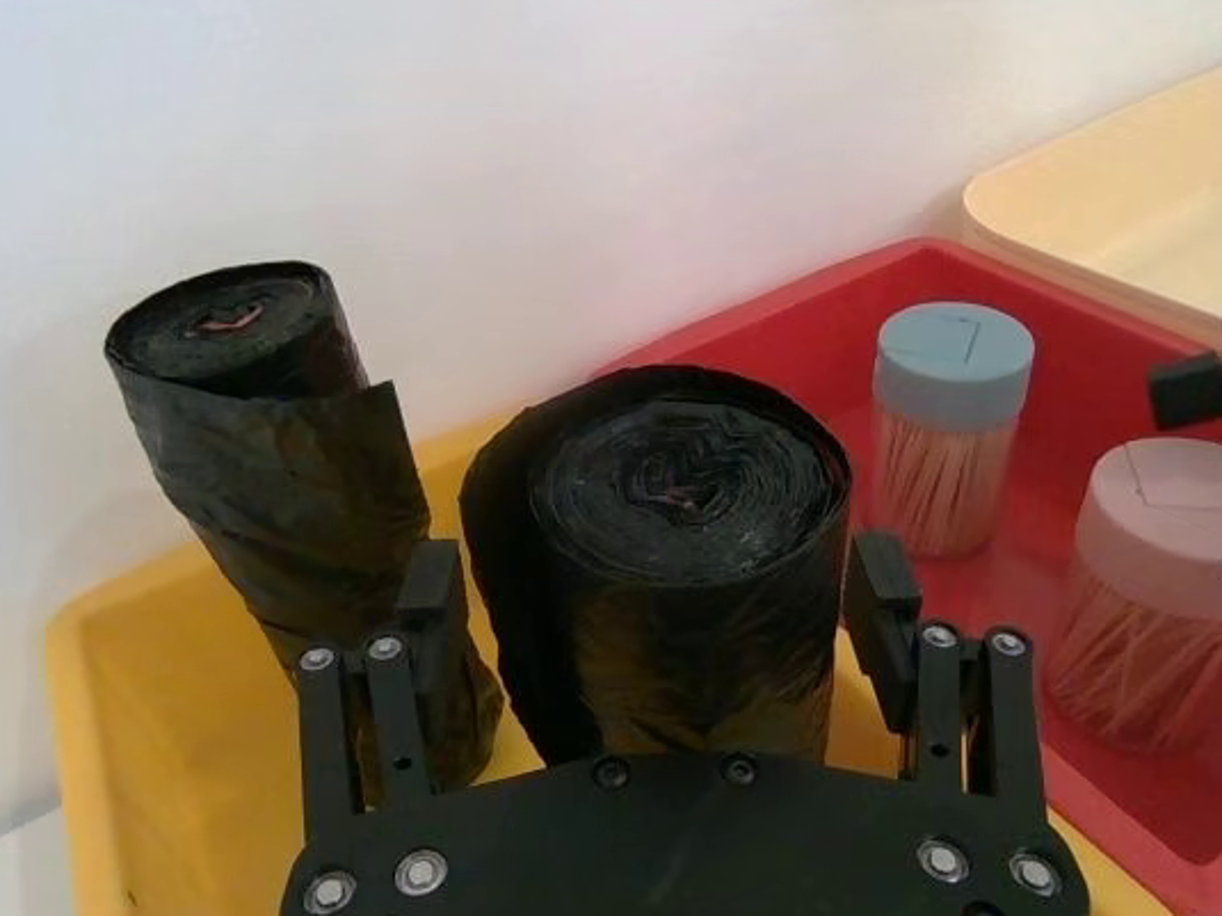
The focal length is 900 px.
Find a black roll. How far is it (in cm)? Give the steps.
Pixel: (658, 512)
Endpoints: (474, 566), (842, 560)
Apparent size = √((842 − 474)² + (566 − 560)²) = 368 px
Real size ≈ 5.3 cm
Distance = focal length × real size ÷ apparent size = 900 × 5.3 ÷ 368 = 13.0 cm
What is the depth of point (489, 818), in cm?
10.2
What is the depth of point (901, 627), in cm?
14.3
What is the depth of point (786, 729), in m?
0.138
